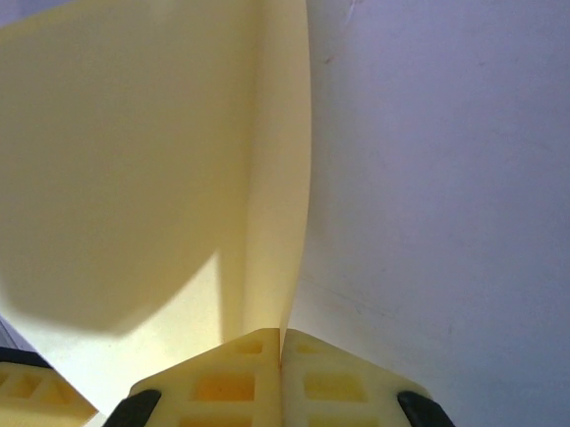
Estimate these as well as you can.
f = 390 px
Input: Which of point (324,125) and point (448,8) is the camera farther from?
Output: point (324,125)
Input: Out of point (447,100) and point (320,266), which is closer in?
Output: point (447,100)
Input: Can you see whether point (513,45) or point (169,165) is farther from the camera?
Output: point (169,165)
Input: How far is it from point (448,8) over to point (324,125)?
Output: 3.1 cm
